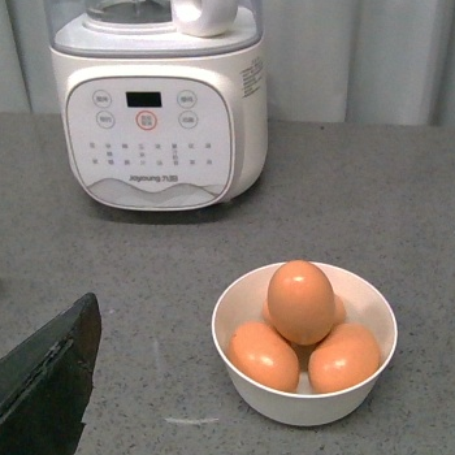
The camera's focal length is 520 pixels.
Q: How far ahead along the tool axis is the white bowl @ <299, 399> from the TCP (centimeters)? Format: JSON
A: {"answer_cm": 12.0}
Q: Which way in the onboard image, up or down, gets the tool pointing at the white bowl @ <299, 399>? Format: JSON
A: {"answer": "down"}
